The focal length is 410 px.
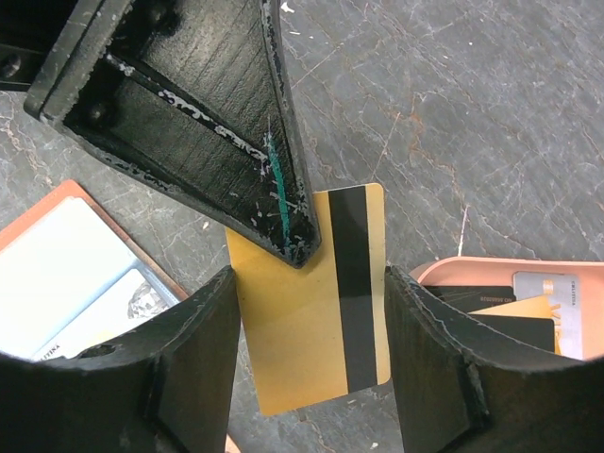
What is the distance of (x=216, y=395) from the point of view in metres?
0.107

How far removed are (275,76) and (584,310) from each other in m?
0.316

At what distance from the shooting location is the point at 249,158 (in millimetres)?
120

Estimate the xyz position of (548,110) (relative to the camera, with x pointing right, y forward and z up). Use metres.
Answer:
(0.208, 0.333, 0.097)

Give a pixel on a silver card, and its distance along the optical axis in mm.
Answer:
(548, 288), 303 mm

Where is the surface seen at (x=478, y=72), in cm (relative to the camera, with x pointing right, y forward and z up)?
(14.6, 33.2, 12.8)

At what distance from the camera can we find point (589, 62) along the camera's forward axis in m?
0.346

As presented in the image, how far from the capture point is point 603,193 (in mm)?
326

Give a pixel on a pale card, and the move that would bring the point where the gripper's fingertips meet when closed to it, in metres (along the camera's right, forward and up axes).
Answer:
(94, 316), offset (-0.131, 0.104, -0.038)

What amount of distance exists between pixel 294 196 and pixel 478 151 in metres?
0.247

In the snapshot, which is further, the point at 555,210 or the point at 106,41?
the point at 555,210

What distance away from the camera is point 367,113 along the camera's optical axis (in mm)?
315

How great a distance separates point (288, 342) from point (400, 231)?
17.6cm

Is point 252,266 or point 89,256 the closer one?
point 252,266

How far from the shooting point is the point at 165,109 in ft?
0.372

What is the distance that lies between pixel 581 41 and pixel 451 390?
402 mm

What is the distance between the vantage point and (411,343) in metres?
0.103

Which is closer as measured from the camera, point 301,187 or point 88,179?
point 301,187

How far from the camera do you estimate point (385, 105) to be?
31.7 cm
